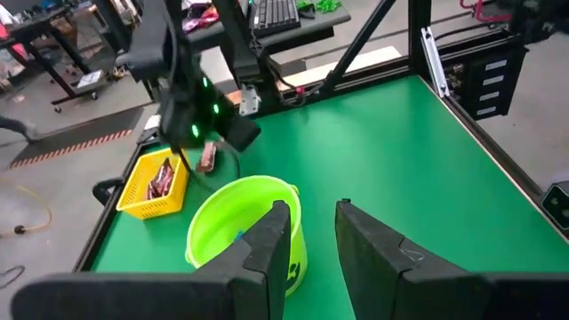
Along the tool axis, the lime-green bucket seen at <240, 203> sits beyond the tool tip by 283 millimeters.
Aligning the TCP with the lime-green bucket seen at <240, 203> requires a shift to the left.
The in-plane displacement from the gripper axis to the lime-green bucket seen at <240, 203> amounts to 80 millimeters left and 146 millimeters down.
